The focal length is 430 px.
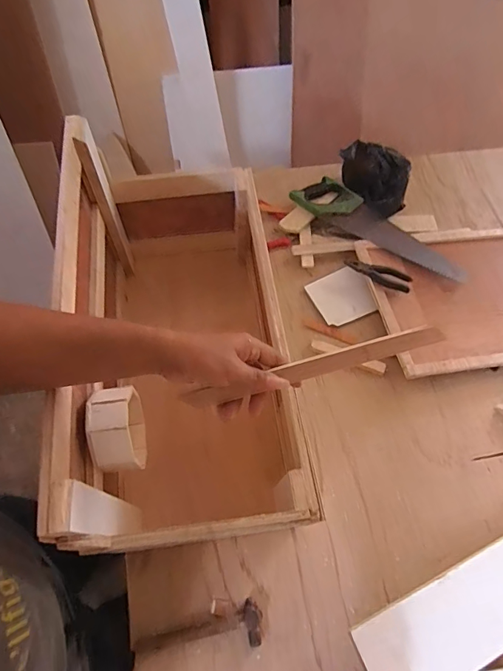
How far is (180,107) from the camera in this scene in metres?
1.409

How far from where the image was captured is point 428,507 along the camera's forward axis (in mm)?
748

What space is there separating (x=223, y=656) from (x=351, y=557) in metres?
0.246

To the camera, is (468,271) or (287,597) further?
(468,271)

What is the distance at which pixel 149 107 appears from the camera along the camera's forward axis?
1.408 m

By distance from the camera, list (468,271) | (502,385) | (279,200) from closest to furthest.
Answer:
(502,385), (468,271), (279,200)

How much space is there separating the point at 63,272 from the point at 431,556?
722 millimetres

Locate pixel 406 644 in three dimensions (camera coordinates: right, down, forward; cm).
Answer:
(21.6, 43.1, 59.4)

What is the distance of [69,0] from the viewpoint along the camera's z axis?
3.894 ft

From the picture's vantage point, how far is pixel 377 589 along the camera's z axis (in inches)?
27.16

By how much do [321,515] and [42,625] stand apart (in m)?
0.317

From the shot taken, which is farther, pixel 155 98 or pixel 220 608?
pixel 155 98

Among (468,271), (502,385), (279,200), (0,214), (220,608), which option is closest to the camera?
(220,608)

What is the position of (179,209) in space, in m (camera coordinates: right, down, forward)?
(-0.142, -0.248, 0.843)

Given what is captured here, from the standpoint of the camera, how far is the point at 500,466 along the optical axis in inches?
30.81

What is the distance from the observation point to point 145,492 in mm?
741

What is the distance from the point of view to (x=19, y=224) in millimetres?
1398

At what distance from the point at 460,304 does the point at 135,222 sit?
0.692m

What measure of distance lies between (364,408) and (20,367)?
0.609 metres

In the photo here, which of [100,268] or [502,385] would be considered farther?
[502,385]

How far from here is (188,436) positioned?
76.9 cm

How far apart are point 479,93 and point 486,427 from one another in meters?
1.590

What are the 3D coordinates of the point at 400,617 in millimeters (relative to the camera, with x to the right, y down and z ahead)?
(213, 404, 610)
